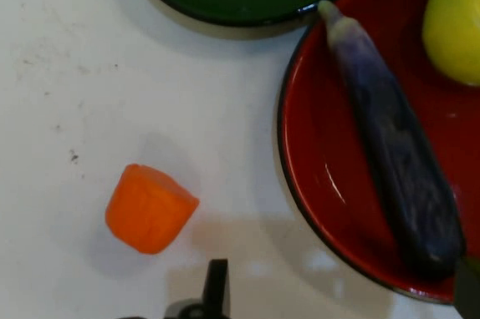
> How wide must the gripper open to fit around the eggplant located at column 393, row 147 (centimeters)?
3.9 centimeters
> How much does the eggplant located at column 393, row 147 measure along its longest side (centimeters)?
18.4 centimeters
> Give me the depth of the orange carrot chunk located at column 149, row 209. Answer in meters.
0.351 meters
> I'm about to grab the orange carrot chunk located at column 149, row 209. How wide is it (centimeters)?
5.5 centimeters
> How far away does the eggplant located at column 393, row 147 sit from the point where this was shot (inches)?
13.4 inches
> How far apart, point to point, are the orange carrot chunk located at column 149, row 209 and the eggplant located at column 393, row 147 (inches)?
6.8 inches
